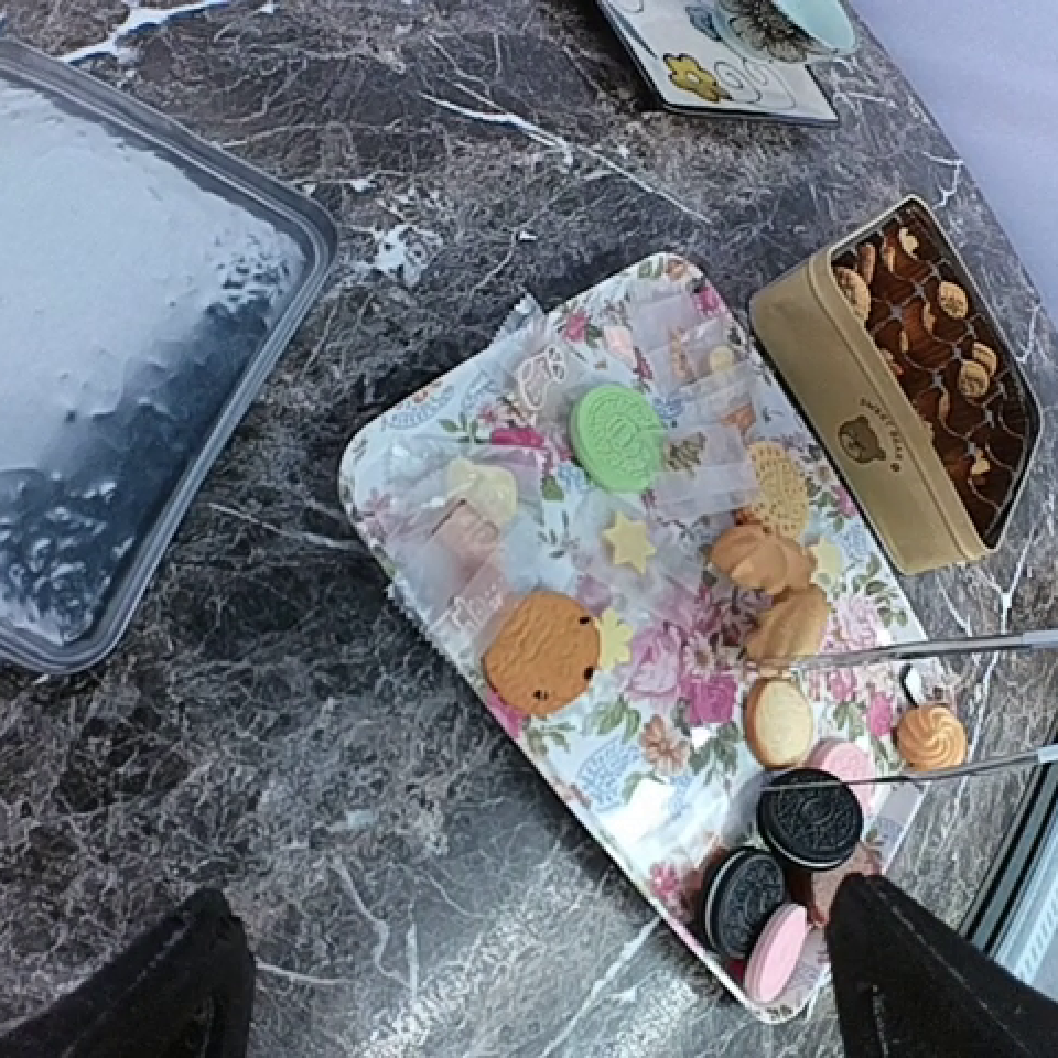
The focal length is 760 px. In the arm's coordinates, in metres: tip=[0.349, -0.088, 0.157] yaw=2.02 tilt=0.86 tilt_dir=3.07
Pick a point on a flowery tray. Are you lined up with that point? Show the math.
Flowery tray: pixel (649, 761)
Spot straight below the gripper: (307, 833)
Gap right in the picture ≈ 0.127 m
Gap up in the picture ≈ 0.021 m
Picture right, in the arm's axes = (cos(yaw), sin(yaw)) = (cos(2.02), sin(2.02)) = (-0.434, 0.901)
Picture up, in the arm's axes = (-sin(yaw), cos(yaw)) = (-0.901, -0.434)
Move = gap right × picture right + gap up × picture up = 0.127 × (-0.434, 0.901) + 0.021 × (-0.901, -0.434) = (-0.074, 0.105) m
Target = tip + move = (0.349, -0.088) + (-0.074, 0.105) = (0.275, 0.017) m
Length of the move = √((-0.074)² + 0.105²) = 0.128 m
Lined up (within 0.02 m)? 0.128 ≥ 0.02, so no
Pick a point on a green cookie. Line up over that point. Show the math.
Green cookie: pixel (616, 428)
Spot straight below the gripper: (307, 833)
Gap right in the picture ≈ 0.110 m
Gap up in the picture ≈ 0.148 m
Picture right, in the arm's axes = (cos(yaw), sin(yaw)) = (cos(2.02), sin(2.02)) = (-0.434, 0.901)
Picture up, in the arm's axes = (-sin(yaw), cos(yaw)) = (-0.901, -0.434)
Move = gap right × picture right + gap up × picture up = 0.110 × (-0.434, 0.901) + 0.148 × (-0.901, -0.434) = (-0.181, 0.035) m
Target = tip + move = (0.349, -0.088) + (-0.181, 0.035) = (0.168, -0.053) m
Length of the move = √((-0.181)² + 0.035²) = 0.184 m
Already lined up (within 0.02 m)? 0.184 ≥ 0.02, so no
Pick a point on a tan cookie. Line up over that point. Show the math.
Tan cookie: pixel (541, 660)
Spot straight below the gripper: (307, 833)
Gap right in the picture ≈ 0.075 m
Gap up in the picture ≈ 0.057 m
Picture right, in the arm's axes = (cos(yaw), sin(yaw)) = (cos(2.02), sin(2.02)) = (-0.434, 0.901)
Picture up, in the arm's axes = (-sin(yaw), cos(yaw)) = (-0.901, -0.434)
Move = gap right × picture right + gap up × picture up = 0.075 × (-0.434, 0.901) + 0.057 × (-0.901, -0.434) = (-0.084, 0.043) m
Target = tip + move = (0.349, -0.088) + (-0.084, 0.043) = (0.265, -0.045) m
Length of the move = √((-0.084)² + 0.043²) = 0.094 m
Already lined up (within 0.02 m)? 0.094 ≥ 0.02, so no
